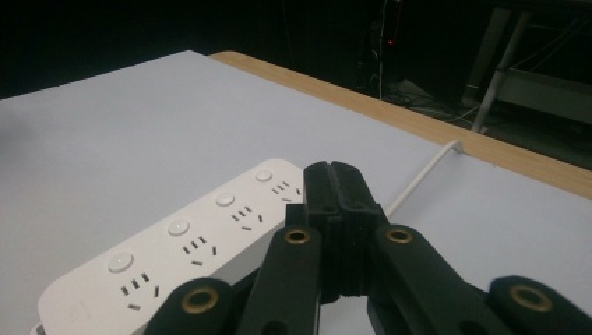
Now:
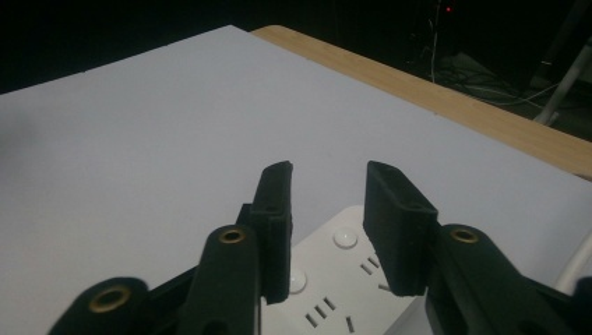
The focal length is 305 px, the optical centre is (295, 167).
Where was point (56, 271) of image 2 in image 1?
[52, 217]
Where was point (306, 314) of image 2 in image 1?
[237, 216]
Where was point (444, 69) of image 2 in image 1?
[391, 93]
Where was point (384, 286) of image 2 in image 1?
[289, 199]
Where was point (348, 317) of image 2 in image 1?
[264, 216]
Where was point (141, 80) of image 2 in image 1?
[113, 92]
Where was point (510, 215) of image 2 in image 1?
[390, 169]
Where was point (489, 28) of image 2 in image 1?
[424, 58]
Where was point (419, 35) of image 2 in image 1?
[366, 64]
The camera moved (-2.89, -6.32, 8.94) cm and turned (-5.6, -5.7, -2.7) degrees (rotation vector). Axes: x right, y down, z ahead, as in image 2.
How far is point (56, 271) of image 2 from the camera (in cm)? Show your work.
In image 1: (52, 217)
Lens distortion: small
Without the rotation = (52, 217) rotated by (5.6, 5.7, 2.7) degrees = (99, 174)
Shift in y = 174 - 271 = -97 px
Pixels from centre = 174 - 167 = 7 px
Depth = (focal length * move down - pixels from centre * move ahead) / shift = (305 * (-6.32) - 7 * 8.94) / (-97) = (-1927.6 - 62.58) / (-97) = -1990.18 / (-97) = 20.5 cm
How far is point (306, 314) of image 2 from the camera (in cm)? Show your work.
In image 1: (237, 216)
Lens distortion: small
Without the rotation = (237, 216) rotated by (5.6, 5.7, 2.7) degrees = (267, 183)
Shift in y = 183 - 314 = -131 px
Pixels from centre = 183 - 167 = 16 px
Depth = (focal length * move down - pixels from centre * move ahead) / shift = (305 * (-6.32) - 16 * 8.94) / (-131) = (-1927.6 - 143.04) / (-131) = -2070.64 / (-131) = 15.8 cm
